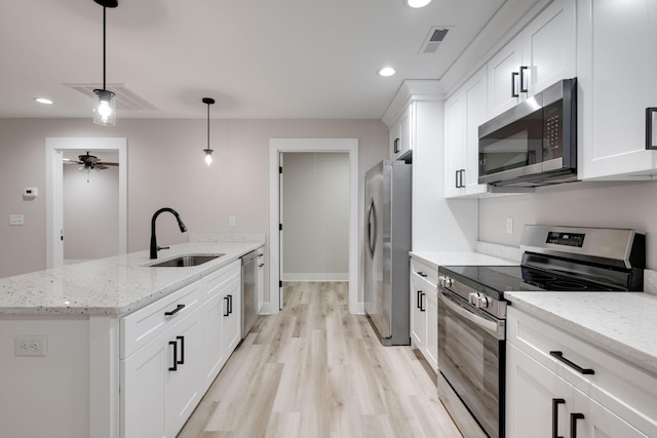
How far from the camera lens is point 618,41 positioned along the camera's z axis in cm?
119

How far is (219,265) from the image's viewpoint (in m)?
2.27

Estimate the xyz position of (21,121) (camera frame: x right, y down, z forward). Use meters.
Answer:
(-3.81, -1.21, 3.96)

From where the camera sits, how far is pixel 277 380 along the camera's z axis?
7.70 feet

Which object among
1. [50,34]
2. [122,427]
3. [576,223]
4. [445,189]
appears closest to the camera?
[122,427]

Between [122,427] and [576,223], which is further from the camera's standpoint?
[576,223]

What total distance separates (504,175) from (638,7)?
88cm

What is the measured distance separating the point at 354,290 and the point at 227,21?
10.0 ft

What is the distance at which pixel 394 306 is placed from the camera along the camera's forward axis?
9.68 feet

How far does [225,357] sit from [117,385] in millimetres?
1366

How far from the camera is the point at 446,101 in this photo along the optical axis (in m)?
2.91

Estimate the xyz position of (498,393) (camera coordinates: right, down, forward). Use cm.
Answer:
(72, 74, 136)

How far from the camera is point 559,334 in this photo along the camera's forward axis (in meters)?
1.06

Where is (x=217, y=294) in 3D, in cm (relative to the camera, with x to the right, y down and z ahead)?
(-79, 54, 227)

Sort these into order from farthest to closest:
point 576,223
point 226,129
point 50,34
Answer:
point 226,129, point 50,34, point 576,223

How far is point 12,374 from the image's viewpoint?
117 cm

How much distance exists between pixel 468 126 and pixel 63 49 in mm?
3064

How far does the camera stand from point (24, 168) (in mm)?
3965

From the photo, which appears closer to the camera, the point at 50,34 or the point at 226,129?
the point at 50,34

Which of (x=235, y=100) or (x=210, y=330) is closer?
(x=210, y=330)

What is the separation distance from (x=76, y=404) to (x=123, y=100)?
304 cm

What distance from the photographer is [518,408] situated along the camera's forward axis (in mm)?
1259

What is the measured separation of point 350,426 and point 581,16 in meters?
2.31
